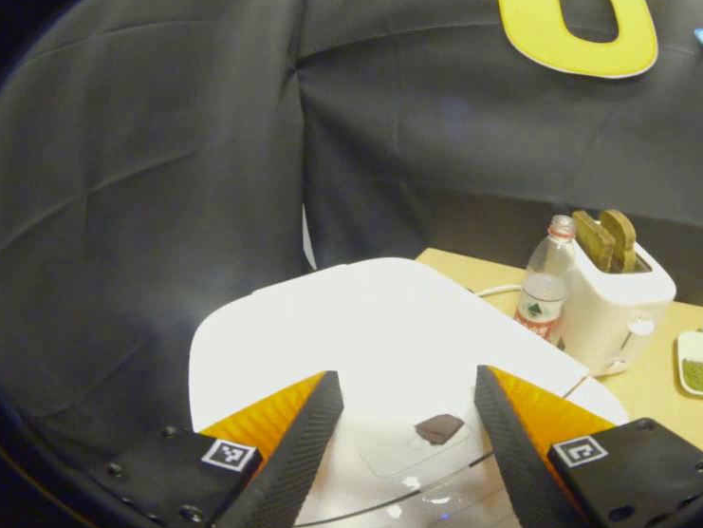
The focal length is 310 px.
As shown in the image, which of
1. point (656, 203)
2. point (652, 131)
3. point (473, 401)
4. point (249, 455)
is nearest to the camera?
point (249, 455)

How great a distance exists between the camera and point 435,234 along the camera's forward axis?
666 mm

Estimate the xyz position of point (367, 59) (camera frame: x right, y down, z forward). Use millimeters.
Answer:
(10, -488, 505)

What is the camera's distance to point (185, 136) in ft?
1.743

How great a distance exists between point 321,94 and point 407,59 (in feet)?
0.772

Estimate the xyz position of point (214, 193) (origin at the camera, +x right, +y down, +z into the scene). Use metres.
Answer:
(-0.321, -0.175, 0.633)

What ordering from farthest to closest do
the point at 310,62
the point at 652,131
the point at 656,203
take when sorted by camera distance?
the point at 310,62, the point at 656,203, the point at 652,131

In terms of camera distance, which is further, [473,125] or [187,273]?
[187,273]

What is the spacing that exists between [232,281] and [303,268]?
220 mm

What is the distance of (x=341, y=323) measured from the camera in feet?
0.737

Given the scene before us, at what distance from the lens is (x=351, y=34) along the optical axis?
489 millimetres

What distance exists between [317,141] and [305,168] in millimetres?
98

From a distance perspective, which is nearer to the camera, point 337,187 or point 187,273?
point 187,273

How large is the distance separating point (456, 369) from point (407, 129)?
0.544 m

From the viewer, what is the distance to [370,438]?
5.13 inches

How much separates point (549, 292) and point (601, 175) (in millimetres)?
295

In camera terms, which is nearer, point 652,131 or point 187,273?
point 652,131

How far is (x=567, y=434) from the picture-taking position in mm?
69

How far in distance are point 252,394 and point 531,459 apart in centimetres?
15.6

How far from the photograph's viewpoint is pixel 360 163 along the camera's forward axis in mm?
657

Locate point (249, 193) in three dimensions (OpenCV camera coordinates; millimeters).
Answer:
(-255, -188, 691)

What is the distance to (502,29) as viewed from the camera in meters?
0.323

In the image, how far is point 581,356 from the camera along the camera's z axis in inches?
11.22
